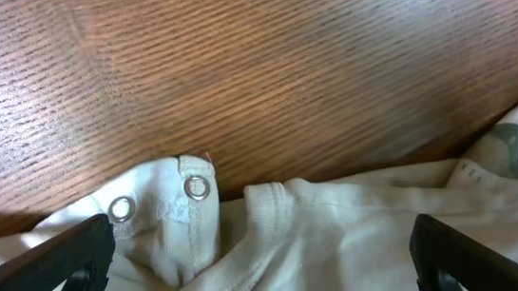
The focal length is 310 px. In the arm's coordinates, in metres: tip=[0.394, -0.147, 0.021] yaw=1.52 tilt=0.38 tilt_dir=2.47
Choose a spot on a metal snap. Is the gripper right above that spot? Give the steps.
Metal snap: at (195, 183)
Going straight down, the gripper lands at: (246, 196)
Error right in the picture ≈ -0.020 m
Error up in the picture ≈ 0.006 m
Picture right, in the arm's axes = (cos(yaw), sin(yaw)) = (cos(1.52), sin(1.52)) = (0.051, 0.999)
Picture up, in the arm's axes = (-sin(yaw), cos(yaw)) = (-0.999, 0.051)
Move = error right × picture right + error up × picture up = -0.020 × (0.051, 0.999) + 0.006 × (-0.999, 0.051) = (-0.007, -0.020) m
Target = tip + move = (0.394, -0.147) + (-0.007, -0.020) = (0.387, -0.167) m
Distance to move = √((-0.007)² + (-0.020)²) = 0.021 m
Lined up (within 0.02 m)? 0.021 ≥ 0.02, so no
